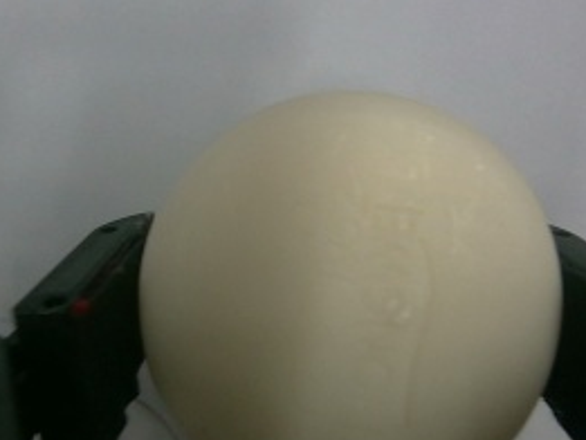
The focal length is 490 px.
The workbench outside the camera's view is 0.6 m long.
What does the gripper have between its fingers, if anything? It has a cream-coloured, ball-like object between its fingers.
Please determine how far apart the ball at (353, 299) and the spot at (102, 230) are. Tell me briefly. It's about 5.0 cm.
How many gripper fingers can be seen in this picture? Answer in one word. Two
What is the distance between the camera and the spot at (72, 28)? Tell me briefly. Around 10.9 cm.
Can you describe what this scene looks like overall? A large, smooth, cream-coloured round object fills most of the view, with faint raised markings on its surface. Dark gripper fingers sit on its left and right sides, and the one on the left has a small red spot. The background is a plain, pale grey surface.
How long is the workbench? The workbench is 0.6 m long.
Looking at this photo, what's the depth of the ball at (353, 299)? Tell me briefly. I'd estimate 6.6 cm.
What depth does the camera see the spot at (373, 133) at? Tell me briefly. Looks like 7.1 cm.
